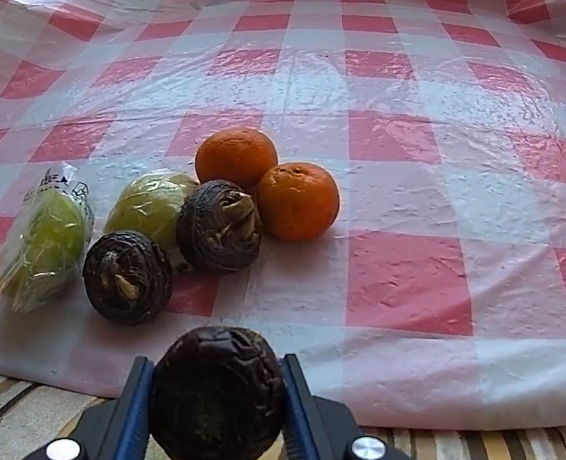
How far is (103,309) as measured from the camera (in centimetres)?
16.6

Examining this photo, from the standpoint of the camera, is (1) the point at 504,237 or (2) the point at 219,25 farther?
(2) the point at 219,25

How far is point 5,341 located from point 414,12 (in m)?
0.512

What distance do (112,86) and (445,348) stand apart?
333 millimetres

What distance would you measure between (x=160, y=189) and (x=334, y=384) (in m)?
0.117

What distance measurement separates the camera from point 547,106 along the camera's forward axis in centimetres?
29.7

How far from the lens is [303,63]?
346 mm

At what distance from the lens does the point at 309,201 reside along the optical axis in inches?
7.36

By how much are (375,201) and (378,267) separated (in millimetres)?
44

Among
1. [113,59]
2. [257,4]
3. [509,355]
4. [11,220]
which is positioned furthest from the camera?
[257,4]

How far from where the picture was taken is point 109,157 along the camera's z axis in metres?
0.268

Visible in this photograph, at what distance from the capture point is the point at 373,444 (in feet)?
0.254

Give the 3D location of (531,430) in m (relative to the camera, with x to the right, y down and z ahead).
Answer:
(0.106, 0.078, 0.141)

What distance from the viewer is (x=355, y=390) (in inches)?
5.92

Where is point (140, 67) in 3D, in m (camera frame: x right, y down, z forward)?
(-0.129, -0.155, 0.369)

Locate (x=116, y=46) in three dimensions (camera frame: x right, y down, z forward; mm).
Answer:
(-179, -211, 426)

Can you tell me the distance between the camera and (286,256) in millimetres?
201

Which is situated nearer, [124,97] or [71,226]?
[71,226]

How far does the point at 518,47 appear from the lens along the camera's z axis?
0.388m

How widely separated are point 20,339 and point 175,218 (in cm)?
9.5

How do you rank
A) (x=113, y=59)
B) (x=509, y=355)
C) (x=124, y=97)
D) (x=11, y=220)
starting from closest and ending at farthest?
1. (x=509, y=355)
2. (x=11, y=220)
3. (x=124, y=97)
4. (x=113, y=59)

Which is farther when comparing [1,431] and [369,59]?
[369,59]

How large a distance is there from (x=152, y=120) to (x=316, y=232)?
0.168 metres
